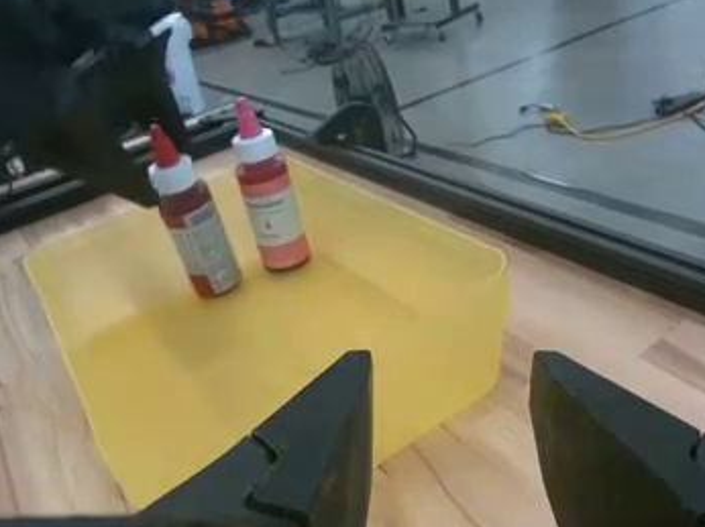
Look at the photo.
> Give me the fingertip distance to the yellow tray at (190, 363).
a. 634 millimeters b. 313 millimeters
b. 313 millimeters
> Tell me the gap between the fingertips and the red food coloring bottle at (190, 216).
a. 341 millimeters b. 217 millimeters
a. 341 millimeters
